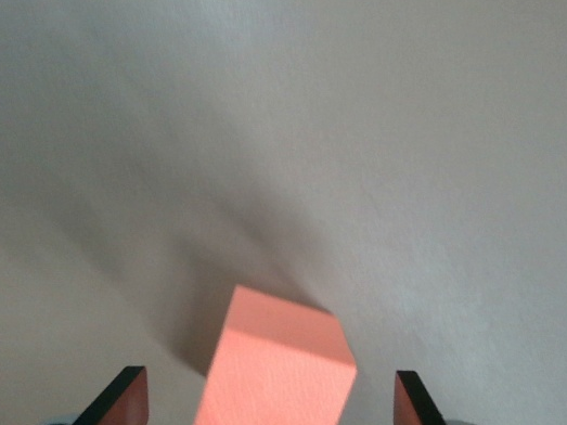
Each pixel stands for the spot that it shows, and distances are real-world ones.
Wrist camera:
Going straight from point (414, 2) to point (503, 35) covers 5.0 cm.
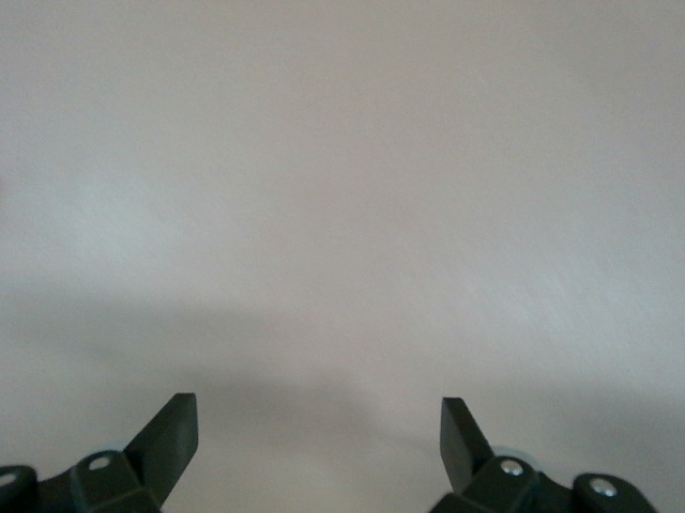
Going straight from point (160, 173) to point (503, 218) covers 24.1 cm.
